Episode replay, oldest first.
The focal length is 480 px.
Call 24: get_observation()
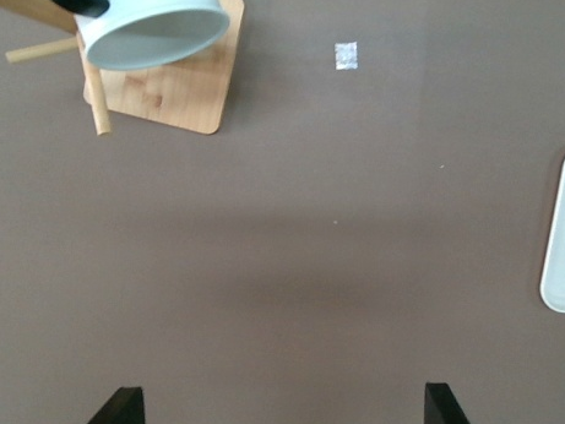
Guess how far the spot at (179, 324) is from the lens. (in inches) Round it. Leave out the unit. 25
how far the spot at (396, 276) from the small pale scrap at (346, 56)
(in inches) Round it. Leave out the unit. 11
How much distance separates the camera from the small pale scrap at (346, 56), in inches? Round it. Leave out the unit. 22
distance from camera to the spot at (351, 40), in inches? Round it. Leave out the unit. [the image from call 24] 22
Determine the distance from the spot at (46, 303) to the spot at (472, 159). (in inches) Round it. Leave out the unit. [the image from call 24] 22
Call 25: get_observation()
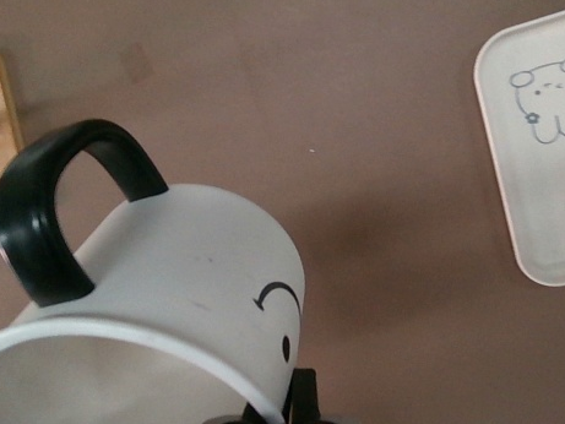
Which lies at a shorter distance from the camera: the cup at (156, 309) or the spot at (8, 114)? cup at (156, 309)
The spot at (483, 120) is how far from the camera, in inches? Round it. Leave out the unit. 15
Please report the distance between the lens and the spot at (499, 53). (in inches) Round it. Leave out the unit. 15
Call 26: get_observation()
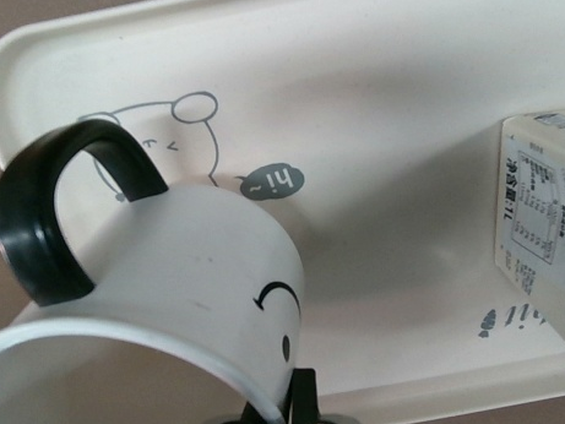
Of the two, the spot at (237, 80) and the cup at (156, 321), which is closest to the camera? cup at (156, 321)
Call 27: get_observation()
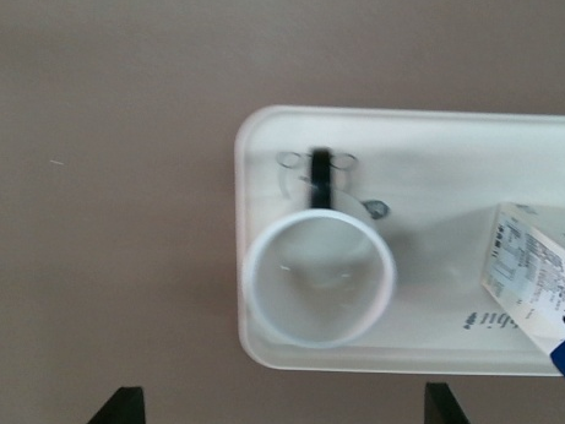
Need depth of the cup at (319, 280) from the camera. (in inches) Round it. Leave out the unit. 15
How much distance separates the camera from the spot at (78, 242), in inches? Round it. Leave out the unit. 16
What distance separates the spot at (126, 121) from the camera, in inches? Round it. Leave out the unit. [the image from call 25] 17
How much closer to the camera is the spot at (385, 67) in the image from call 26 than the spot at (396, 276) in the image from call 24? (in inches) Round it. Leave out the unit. 16
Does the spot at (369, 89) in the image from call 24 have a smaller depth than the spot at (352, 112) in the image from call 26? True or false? false
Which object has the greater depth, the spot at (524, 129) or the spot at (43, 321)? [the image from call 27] spot at (43, 321)
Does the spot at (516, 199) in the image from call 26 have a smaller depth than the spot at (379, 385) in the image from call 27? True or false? true
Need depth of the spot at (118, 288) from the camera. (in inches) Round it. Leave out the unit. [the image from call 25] 5
